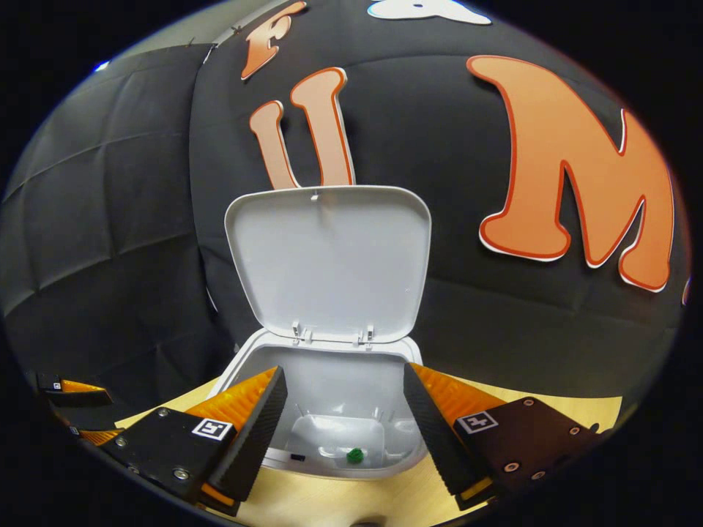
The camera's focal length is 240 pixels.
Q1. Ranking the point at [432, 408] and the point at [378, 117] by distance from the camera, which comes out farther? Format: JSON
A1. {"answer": "point at [378, 117]"}

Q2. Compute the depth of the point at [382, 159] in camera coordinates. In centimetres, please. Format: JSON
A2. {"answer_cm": 41.3}

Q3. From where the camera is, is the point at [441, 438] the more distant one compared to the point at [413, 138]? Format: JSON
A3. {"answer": false}

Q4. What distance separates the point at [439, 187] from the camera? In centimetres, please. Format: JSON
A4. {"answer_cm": 38.4}

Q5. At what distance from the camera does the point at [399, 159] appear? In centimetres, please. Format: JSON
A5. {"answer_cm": 39.7}

